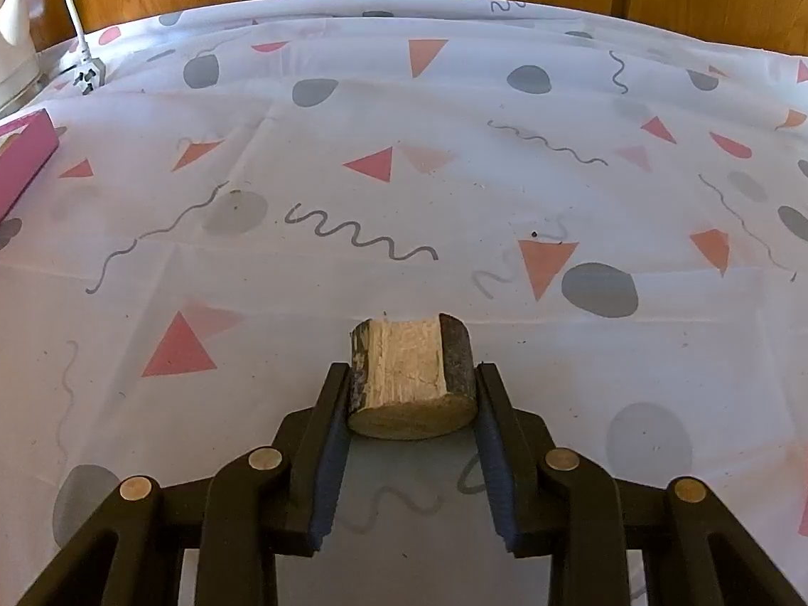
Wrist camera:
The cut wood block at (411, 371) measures 3.0 centimeters across.
